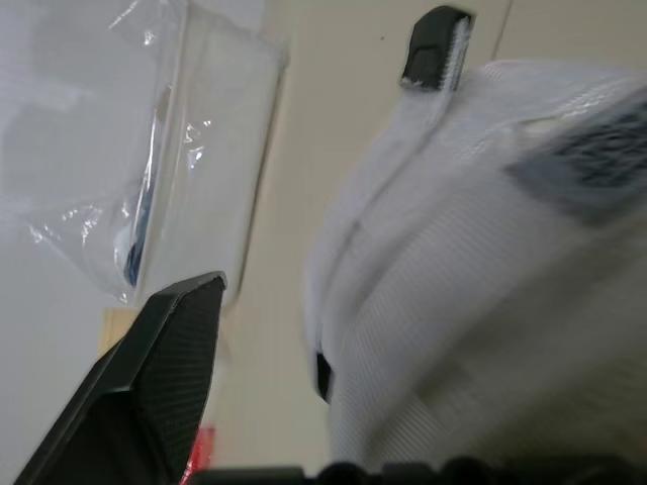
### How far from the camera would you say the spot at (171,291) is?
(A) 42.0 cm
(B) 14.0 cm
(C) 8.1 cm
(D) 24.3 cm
(C) 8.1 cm

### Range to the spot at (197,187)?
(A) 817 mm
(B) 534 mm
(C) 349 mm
(C) 349 mm

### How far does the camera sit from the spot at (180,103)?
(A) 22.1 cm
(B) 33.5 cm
(B) 33.5 cm

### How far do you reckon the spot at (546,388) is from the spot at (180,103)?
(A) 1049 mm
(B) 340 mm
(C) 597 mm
(B) 340 mm

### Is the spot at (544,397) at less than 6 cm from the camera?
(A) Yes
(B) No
(B) No

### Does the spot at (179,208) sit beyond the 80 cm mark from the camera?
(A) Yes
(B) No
(B) No

